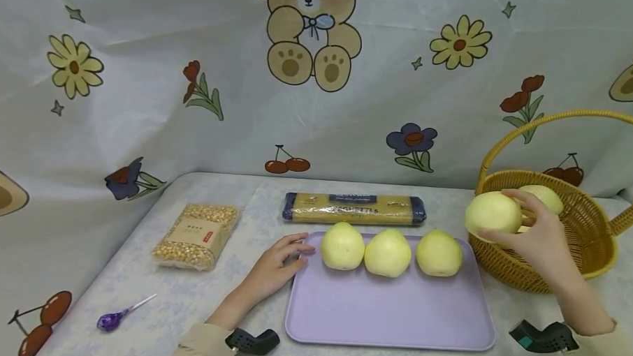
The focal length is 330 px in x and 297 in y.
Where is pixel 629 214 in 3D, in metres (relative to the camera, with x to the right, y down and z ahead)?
(0.484, 0.062, 0.447)

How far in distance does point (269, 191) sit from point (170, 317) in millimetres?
315

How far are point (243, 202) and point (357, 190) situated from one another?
23.7 centimetres

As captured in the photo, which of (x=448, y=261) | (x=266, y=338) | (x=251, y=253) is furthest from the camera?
(x=251, y=253)

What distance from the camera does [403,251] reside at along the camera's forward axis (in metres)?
0.499

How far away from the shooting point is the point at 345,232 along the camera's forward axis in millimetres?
514

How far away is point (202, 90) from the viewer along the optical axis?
659 millimetres

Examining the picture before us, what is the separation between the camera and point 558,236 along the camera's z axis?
0.340 meters

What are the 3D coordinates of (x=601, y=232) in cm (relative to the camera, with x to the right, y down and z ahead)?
(47.8, 10.0, 48.9)

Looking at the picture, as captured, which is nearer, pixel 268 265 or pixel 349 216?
pixel 268 265

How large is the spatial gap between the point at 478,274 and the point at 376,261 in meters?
0.175

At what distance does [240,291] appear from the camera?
1.584 feet

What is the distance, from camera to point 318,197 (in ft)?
2.132

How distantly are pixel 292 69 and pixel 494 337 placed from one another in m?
0.581

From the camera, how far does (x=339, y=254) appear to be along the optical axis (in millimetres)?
501

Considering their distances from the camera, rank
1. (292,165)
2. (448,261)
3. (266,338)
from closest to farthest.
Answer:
(266,338), (448,261), (292,165)

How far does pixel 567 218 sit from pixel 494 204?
30.9cm

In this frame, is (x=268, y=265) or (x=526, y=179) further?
(x=526, y=179)

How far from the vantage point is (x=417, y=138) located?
62.6 centimetres

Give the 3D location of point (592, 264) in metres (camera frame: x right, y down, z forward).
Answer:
(0.447, 0.155, 0.470)

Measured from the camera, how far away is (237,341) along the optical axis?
0.426 metres

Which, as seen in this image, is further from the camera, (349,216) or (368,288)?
(349,216)

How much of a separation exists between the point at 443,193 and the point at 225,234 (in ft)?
1.466
